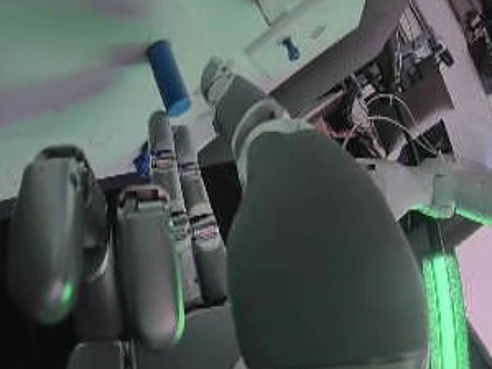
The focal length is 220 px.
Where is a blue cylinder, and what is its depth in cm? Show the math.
Location: (168, 79)
Endpoints: (156, 43), (181, 113)
Apparent span = √((181 - 156)² + (113 - 43)²) = 74 px
Actual span ≈ 4.2 cm
Distance from the camera = focal length × actual span / apparent span = 220 × 4.2 / 74 = 12.5 cm
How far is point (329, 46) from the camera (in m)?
0.34
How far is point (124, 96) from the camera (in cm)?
16.2
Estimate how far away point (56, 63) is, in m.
0.09
